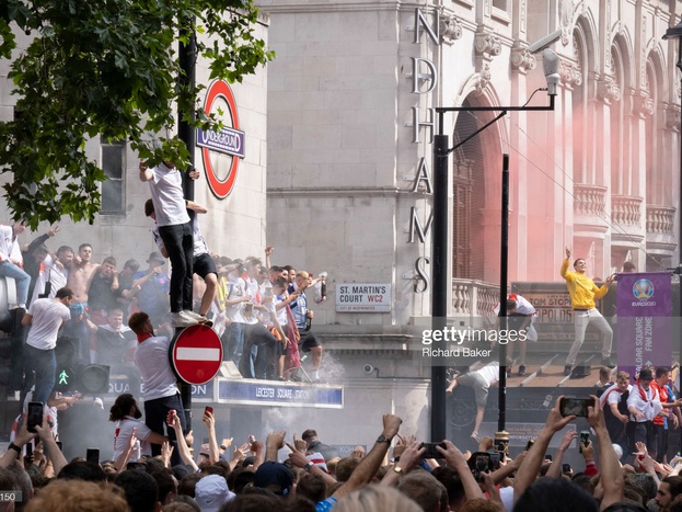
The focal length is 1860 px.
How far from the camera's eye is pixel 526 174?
51576 millimetres

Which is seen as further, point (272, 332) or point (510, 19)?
point (510, 19)

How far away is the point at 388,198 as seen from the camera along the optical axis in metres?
44.8

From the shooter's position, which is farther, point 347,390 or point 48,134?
point 347,390

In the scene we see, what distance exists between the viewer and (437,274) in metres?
30.7

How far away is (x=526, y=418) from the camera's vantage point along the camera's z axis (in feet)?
123

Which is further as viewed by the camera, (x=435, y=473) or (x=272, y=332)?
(x=272, y=332)

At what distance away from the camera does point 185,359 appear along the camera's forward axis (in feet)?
53.1

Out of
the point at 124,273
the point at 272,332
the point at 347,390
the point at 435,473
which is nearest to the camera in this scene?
the point at 435,473

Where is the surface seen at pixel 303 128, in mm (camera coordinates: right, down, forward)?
(-915, -3120, 45623)

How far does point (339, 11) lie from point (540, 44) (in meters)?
9.35

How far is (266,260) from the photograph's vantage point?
32747mm

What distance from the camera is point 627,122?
194 feet

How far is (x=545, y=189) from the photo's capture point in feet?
174

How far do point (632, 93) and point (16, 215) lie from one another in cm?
4452

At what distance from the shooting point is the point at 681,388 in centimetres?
3267

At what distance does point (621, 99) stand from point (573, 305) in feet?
60.2

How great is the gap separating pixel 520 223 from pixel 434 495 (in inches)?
1687

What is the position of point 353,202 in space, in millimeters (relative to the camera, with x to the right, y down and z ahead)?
(293, -1305, 45188)

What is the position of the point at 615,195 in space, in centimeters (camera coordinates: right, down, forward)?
(859, -188, 5809)

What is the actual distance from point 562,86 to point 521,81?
2965 mm

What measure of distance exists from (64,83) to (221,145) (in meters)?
13.6

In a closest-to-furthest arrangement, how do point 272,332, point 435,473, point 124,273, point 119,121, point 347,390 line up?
point 435,473 < point 119,121 < point 124,273 < point 272,332 < point 347,390
